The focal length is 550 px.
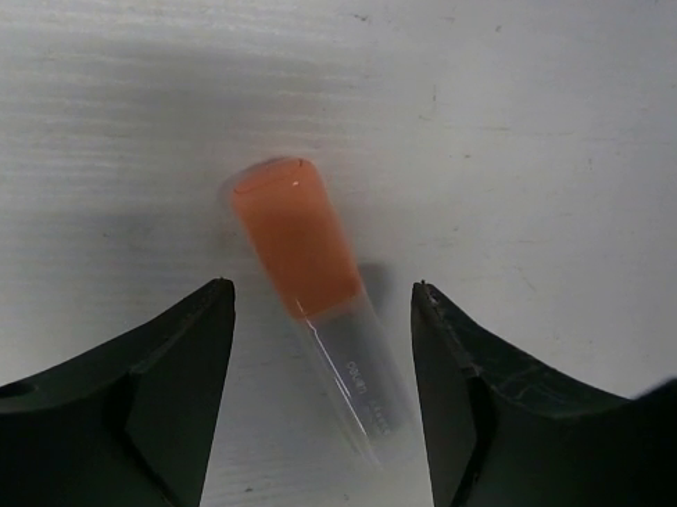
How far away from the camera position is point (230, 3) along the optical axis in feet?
0.420

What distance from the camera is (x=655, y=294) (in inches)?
8.09

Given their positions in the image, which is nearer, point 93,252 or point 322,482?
point 93,252

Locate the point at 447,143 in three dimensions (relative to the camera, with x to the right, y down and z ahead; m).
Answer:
(0.032, -0.032, 0.157)

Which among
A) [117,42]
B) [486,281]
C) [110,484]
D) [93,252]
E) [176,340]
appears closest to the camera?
[110,484]

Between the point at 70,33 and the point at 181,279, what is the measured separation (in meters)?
0.069

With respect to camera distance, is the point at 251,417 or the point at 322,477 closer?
the point at 251,417

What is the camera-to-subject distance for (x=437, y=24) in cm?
14.2

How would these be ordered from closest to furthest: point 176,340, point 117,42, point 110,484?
point 110,484 → point 176,340 → point 117,42

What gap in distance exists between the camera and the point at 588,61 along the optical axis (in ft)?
0.514

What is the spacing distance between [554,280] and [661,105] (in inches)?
2.59

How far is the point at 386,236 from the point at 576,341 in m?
0.093

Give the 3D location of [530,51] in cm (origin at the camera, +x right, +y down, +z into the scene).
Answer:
(5.4, -5.7, 15.1)

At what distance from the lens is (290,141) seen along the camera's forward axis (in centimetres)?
14.6

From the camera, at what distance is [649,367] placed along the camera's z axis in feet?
0.732

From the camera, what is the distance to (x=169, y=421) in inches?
3.82

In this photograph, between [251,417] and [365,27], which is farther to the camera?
[251,417]

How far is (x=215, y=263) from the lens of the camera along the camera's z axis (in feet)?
0.515

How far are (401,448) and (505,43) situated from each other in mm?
142

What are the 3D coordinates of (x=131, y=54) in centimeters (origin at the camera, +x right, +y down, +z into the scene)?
(-5.0, -4.8, 12.8)

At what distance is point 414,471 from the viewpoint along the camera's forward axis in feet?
0.706

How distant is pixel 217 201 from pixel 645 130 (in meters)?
0.136

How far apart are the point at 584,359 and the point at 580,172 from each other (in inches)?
3.12
